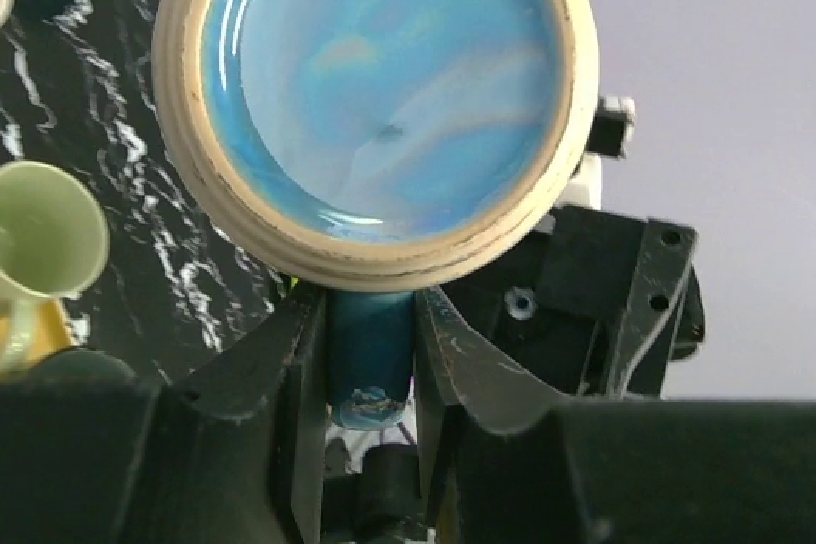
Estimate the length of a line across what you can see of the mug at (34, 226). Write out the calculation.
Real span ≈ 9.1 cm
Endpoints: (33, 161), (37, 307)
Span in the image = √((37 − 33)² + (307 − 161)²) = 146 px
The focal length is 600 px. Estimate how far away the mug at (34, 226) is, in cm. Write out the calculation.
Depth = focal length × real span ÷ span in the image = 600 × 9.1 ÷ 146 = 37.4 cm
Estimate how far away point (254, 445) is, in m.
0.04
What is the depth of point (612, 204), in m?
0.75
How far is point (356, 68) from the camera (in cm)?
10.8
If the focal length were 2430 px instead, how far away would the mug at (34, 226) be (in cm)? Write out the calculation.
Depth = focal length × real span ÷ span in the image = 2430 × 9.1 ÷ 146 = 151.5 cm
